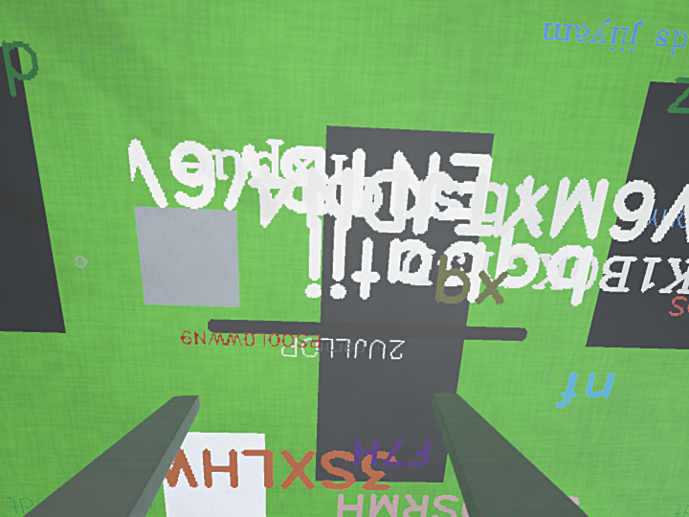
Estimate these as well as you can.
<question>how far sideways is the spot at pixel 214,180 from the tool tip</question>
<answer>It comes to 3.4 centimetres left.</answer>
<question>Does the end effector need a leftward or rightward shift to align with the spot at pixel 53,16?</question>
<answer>Going by the photo, left.</answer>
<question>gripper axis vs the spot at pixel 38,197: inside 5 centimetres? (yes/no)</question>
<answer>No</answer>
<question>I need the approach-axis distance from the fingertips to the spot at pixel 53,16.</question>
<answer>Around 3.2 centimetres forward.</answer>
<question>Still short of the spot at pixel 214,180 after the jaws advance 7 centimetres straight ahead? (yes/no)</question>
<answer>No</answer>
